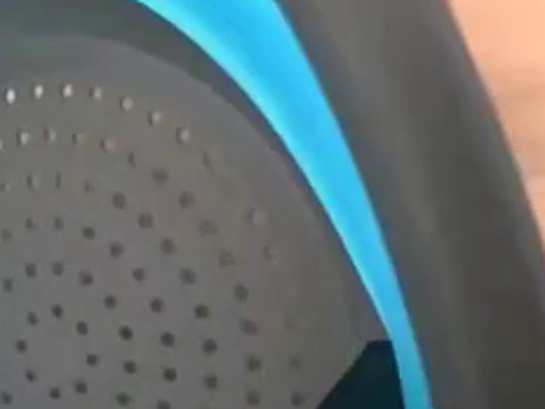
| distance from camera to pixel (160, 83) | 5.2 inches |
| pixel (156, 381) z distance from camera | 5.4 inches |
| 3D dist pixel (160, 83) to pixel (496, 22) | 2.4 inches |
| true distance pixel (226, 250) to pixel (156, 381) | 1.1 inches |
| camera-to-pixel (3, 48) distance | 5.6 inches |
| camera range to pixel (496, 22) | 5.5 inches |
